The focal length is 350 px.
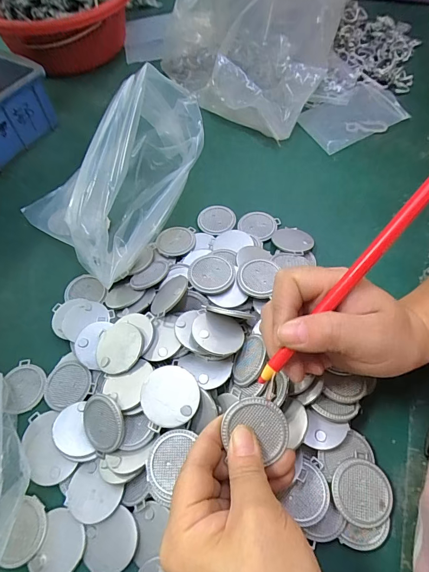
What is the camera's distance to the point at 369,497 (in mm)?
236

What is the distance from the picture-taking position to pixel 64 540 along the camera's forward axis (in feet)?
0.781

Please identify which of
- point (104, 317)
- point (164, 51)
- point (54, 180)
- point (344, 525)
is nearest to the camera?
point (344, 525)

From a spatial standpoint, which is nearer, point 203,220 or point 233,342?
point 233,342

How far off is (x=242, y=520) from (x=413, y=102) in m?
0.515

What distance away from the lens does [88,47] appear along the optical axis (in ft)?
1.665

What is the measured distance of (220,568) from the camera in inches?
6.15

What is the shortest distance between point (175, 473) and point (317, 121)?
1.426 feet

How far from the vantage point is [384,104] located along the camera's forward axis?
1.481ft

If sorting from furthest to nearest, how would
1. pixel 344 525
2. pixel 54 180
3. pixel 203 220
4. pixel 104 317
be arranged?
pixel 54 180
pixel 203 220
pixel 104 317
pixel 344 525

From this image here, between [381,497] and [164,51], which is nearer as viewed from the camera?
[381,497]

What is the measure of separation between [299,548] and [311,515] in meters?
0.070

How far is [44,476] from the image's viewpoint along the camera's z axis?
0.255 meters

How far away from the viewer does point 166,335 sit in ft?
0.922

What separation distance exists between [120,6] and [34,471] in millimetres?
574

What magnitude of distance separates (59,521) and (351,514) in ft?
0.651

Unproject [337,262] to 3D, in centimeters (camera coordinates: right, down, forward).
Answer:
(12.1, -2.3, 34.8)

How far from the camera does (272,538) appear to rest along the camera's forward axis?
15.9 centimetres

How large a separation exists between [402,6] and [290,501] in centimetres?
73.4

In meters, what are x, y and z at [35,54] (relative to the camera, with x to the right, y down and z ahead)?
(-0.251, -0.324, 0.493)

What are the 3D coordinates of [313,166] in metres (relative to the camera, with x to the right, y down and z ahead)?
(0.118, -0.143, 0.420)

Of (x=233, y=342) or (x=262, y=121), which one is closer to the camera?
(x=233, y=342)

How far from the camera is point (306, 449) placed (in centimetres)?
24.7
